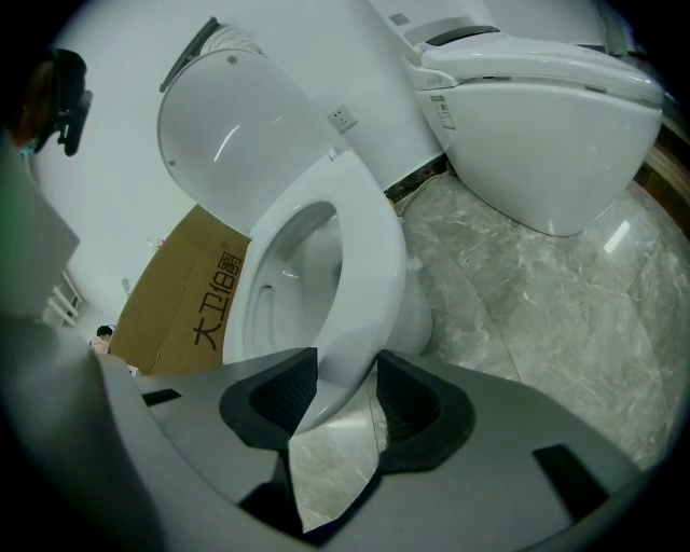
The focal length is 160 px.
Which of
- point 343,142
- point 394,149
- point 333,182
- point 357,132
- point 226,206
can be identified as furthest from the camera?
point 394,149

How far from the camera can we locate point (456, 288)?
41.7cm

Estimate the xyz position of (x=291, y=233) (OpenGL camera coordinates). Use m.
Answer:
(-0.128, 0.085, -0.362)

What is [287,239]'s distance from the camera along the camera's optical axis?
14.55 inches

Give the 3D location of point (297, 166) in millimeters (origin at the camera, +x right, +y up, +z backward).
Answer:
(-106, 218, -303)

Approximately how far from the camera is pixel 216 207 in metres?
0.34

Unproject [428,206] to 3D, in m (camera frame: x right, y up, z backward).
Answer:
(0.339, 0.266, -0.618)

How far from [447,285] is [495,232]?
0.24 m

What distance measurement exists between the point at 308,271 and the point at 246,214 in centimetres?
22.1

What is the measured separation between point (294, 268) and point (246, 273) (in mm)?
122

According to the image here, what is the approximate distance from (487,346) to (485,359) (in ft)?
0.10

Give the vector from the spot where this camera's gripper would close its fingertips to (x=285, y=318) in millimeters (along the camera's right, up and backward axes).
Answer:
(-130, -54, -233)

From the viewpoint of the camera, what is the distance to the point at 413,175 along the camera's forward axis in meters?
0.65

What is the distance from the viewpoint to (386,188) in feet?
2.26

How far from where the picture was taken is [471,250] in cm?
43.3

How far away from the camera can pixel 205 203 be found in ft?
1.05

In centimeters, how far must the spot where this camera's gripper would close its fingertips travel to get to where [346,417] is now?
50.9

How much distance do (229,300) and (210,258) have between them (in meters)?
0.16

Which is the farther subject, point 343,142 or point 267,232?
point 267,232

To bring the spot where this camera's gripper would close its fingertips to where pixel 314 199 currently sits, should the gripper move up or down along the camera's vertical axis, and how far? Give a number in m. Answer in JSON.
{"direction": "up", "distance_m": 0.174}

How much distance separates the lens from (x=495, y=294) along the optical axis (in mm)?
341

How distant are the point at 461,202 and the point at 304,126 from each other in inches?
23.17

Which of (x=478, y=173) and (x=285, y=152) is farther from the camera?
(x=478, y=173)

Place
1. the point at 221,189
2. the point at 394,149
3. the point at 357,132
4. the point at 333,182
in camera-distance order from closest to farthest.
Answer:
the point at 333,182
the point at 221,189
the point at 357,132
the point at 394,149

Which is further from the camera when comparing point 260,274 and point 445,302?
point 445,302

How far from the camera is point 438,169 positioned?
634 millimetres

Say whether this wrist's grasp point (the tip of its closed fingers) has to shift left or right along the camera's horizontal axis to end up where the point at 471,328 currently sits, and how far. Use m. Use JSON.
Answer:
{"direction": "right", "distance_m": 0.324}
